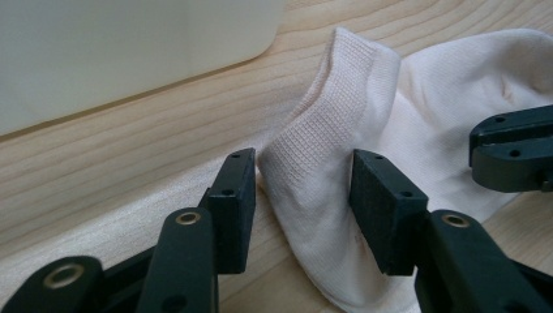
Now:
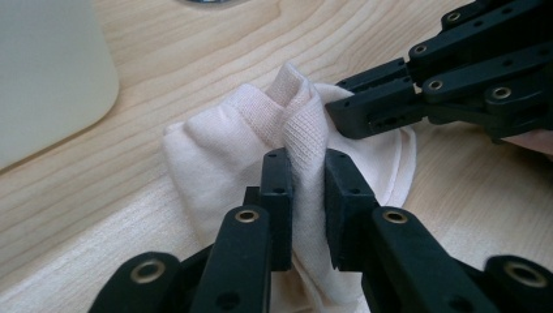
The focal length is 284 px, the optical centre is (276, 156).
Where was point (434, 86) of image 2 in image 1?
moved
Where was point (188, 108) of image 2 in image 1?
hidden
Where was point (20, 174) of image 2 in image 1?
[191, 88]
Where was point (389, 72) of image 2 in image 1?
moved
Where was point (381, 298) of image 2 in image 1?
on the gripper
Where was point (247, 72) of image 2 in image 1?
[380, 42]
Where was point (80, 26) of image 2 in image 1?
out of view
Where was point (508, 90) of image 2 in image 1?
out of view
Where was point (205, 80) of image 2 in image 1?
hidden
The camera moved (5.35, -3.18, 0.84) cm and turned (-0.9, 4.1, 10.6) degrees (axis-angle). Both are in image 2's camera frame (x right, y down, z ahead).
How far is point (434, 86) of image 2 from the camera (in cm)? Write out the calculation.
In image 1: it moved, so can't triangulate
Depth by eye ~ 11.0 cm
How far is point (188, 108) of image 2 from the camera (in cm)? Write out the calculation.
In image 1: hidden, so can't triangulate
Depth by eye ~ 14.6 cm
